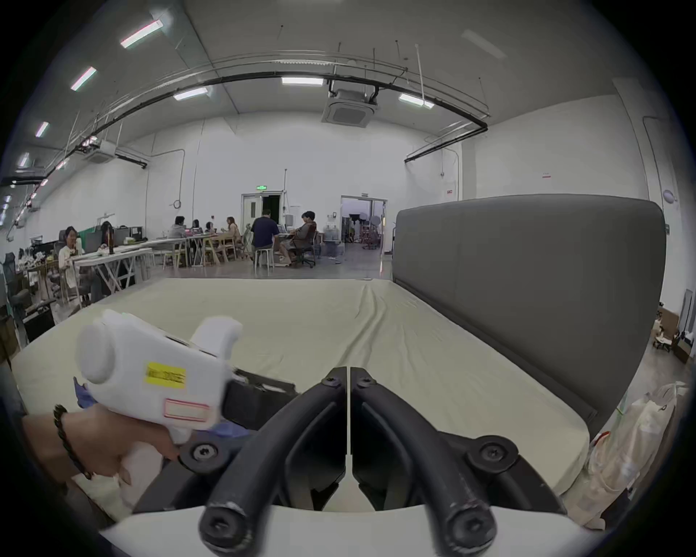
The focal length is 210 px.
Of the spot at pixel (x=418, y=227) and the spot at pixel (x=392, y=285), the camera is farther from the spot at pixel (x=392, y=285).
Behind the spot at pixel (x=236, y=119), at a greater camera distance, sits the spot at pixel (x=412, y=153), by 183 cm.
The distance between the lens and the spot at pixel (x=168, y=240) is 197 cm.
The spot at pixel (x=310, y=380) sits 45 cm from the camera.
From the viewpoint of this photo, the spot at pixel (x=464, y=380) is 43 cm away.
